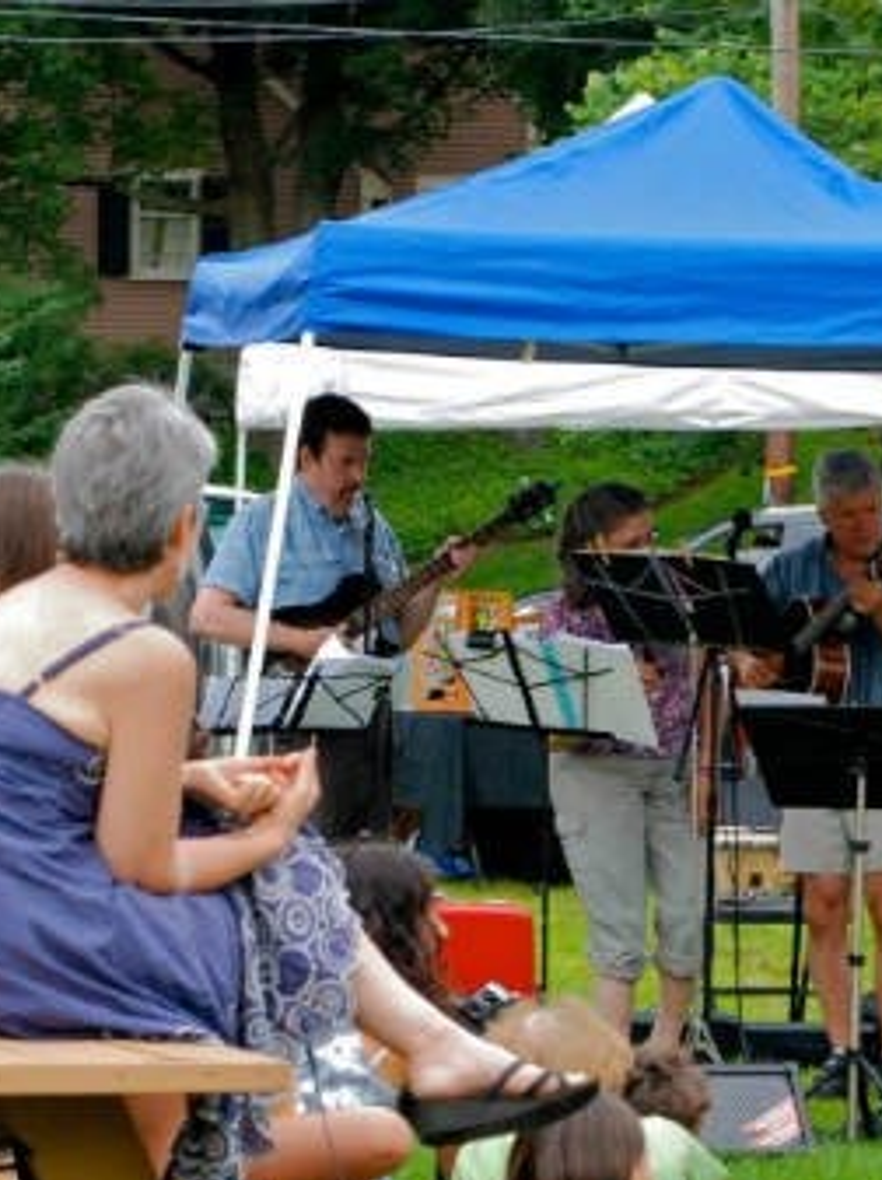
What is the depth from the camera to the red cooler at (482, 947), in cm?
1175.8
